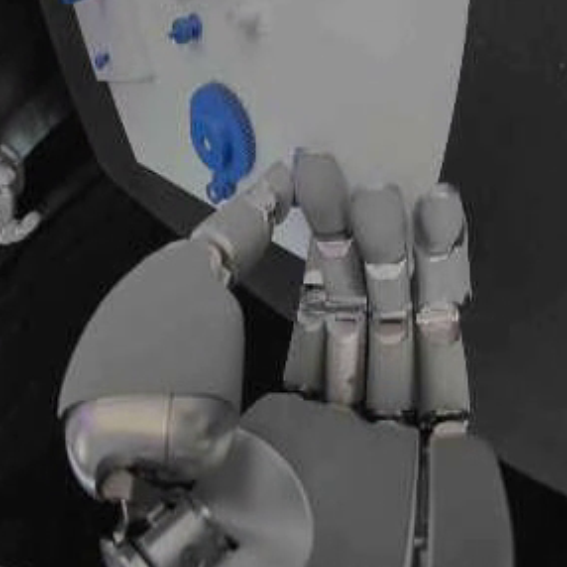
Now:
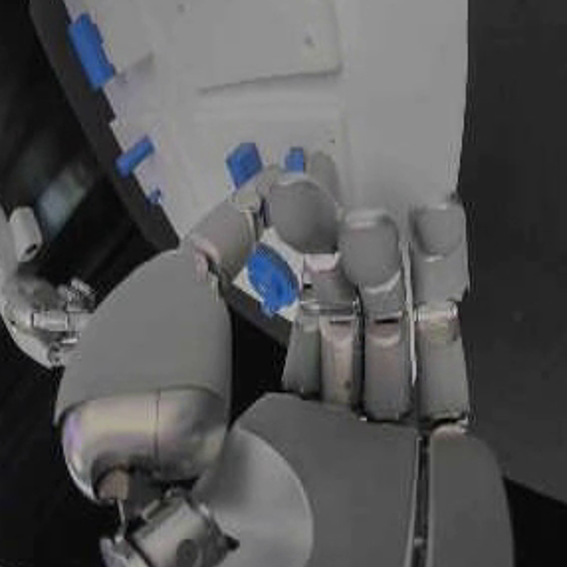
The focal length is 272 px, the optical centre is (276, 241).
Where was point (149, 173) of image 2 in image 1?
[101, 34]
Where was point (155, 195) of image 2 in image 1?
[103, 58]
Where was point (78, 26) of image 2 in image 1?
out of view
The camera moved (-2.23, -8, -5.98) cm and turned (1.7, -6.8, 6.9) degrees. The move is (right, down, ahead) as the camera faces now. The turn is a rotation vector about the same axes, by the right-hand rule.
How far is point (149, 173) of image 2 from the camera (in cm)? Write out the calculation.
In image 1: (101, 34)
Lens distortion: too large to triangulate
Depth ≈ 30.7 cm
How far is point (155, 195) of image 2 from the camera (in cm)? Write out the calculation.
In image 1: (103, 58)
Lens distortion: too large to triangulate
Depth ≈ 31.2 cm
